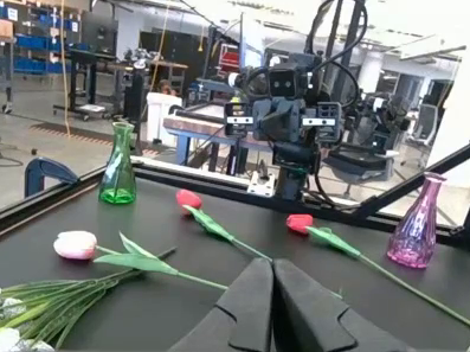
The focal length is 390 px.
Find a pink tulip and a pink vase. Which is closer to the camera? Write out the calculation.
Pink tulip: pixel (75, 244), depth ≈ 44.4 cm
Pink vase: pixel (414, 237), depth ≈ 59.2 cm
Depths: 44.4 < 59.2
Answer: pink tulip
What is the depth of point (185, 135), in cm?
180.1
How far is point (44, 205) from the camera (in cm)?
56.7
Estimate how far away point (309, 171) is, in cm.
73.1
